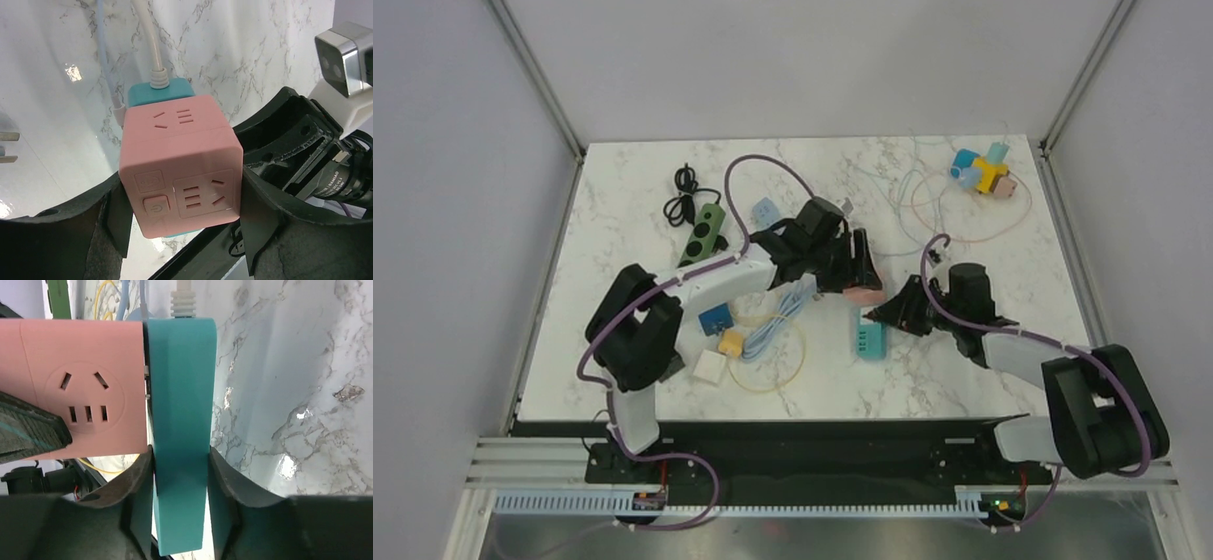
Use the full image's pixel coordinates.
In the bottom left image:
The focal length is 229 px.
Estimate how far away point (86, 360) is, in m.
0.09
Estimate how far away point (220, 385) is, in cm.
18.5
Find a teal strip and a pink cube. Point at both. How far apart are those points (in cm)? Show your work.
Teal strip: at (181, 426), depth ≈ 11.5 cm
Pink cube: at (82, 391), depth ≈ 9.8 cm
Gap across the image ≈ 4.5 cm
Depth gap = 11.5 - 9.8 = 1.7 cm
Distance = √(gap across the image² + depth gap²) = √(4.5² + 1.7²) = 4.8 cm
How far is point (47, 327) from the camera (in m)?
0.09
